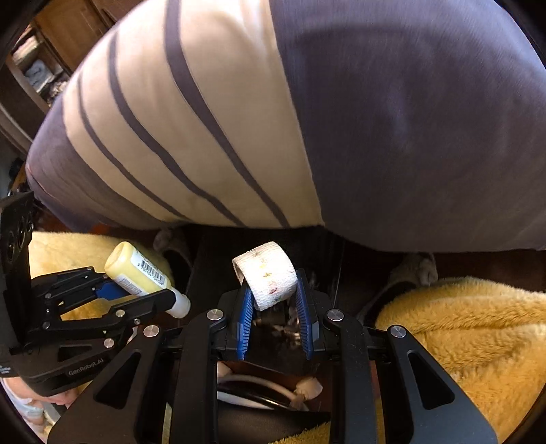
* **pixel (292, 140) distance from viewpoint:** 98mm
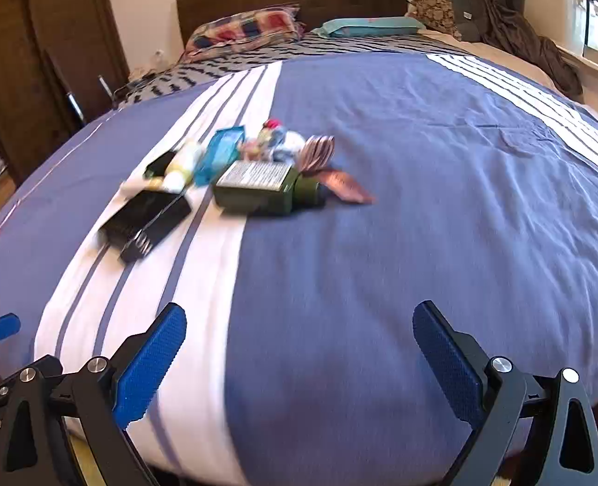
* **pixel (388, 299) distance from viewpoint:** 151mm
